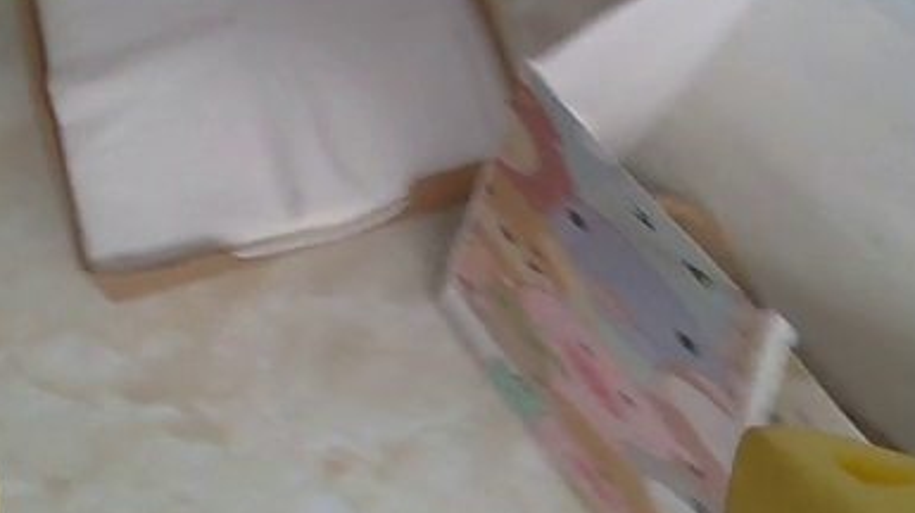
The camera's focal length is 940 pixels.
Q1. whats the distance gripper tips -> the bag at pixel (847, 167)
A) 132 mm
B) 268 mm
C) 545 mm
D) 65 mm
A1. B) 268 mm

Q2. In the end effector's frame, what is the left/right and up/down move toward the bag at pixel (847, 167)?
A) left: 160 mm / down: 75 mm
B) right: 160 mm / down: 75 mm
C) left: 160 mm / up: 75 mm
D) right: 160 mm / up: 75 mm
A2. B) right: 160 mm / down: 75 mm

